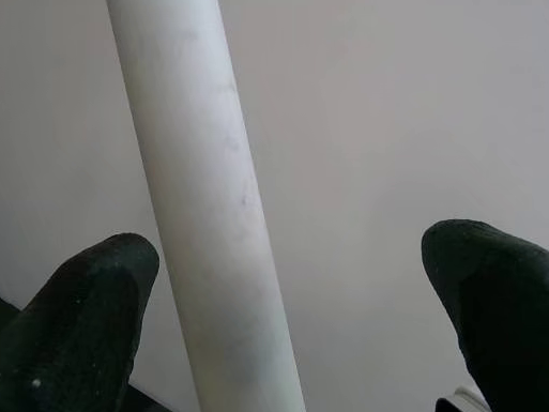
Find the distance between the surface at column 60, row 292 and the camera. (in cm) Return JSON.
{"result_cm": 6.9}
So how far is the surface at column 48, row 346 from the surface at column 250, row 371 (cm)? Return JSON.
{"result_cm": 6.0}
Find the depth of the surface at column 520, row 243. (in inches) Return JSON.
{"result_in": 3.1}
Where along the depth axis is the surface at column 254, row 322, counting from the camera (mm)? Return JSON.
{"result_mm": 109}
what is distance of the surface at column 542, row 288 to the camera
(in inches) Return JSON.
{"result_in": 2.7}
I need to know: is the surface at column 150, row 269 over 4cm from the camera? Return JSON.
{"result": true}
